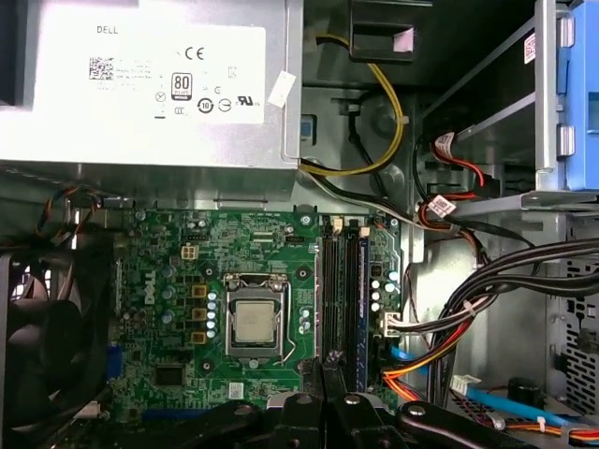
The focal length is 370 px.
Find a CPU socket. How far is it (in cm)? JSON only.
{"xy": [256, 296], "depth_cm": 29.4}
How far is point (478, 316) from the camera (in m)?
0.328
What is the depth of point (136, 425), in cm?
28.1
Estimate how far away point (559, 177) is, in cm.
16.4
